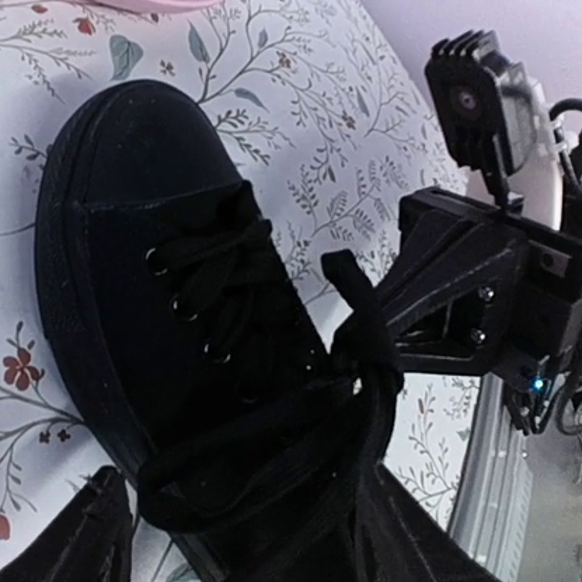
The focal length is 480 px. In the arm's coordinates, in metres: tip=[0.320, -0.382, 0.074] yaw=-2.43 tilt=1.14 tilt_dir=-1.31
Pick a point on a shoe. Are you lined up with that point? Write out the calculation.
Shoe: at (247, 434)
Spot straight below the gripper: (146, 485)
Error right in the image ≈ 0.022 m
Error up in the image ≈ 0.017 m
Image right, in the arm's axes = (cos(yaw), sin(yaw)) = (cos(-2.43), sin(-2.43)) = (-0.757, -0.653)
Image up, in the arm's axes = (-sin(yaw), cos(yaw)) = (0.653, -0.757)
Move = error right × image right + error up × image up = 0.022 × (-0.757, -0.653) + 0.017 × (0.653, -0.757) = (-0.006, -0.027) m
Target = tip + move = (0.320, -0.382) + (-0.006, -0.027) = (0.314, -0.409) m
Distance to move = √((-0.006)² + (-0.027)²) = 0.028 m
Lined up (within 0.02 m)? 0.028 ≥ 0.02, so no
